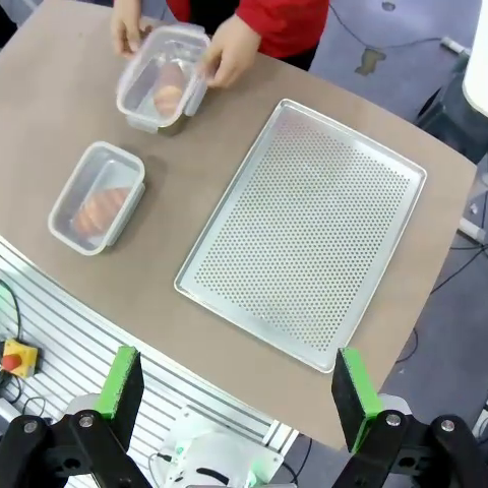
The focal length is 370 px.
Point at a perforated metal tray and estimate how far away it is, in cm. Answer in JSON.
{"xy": [290, 256], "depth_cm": 62.2}
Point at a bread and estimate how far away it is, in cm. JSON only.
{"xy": [95, 216], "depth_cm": 61.9}
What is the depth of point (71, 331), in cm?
78.0
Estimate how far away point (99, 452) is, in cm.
7.9
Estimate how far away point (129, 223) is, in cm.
65.6
